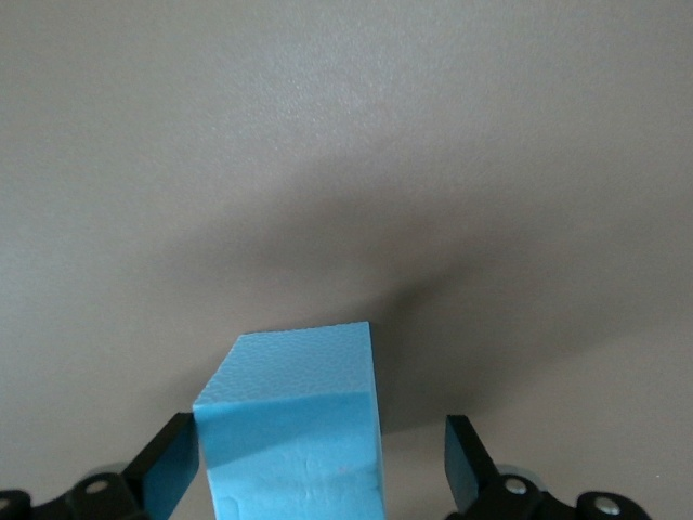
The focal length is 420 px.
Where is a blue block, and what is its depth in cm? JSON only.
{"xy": [287, 421], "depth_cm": 12.7}
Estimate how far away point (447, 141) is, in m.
0.157
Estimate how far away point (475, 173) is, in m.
0.160
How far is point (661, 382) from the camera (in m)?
0.184
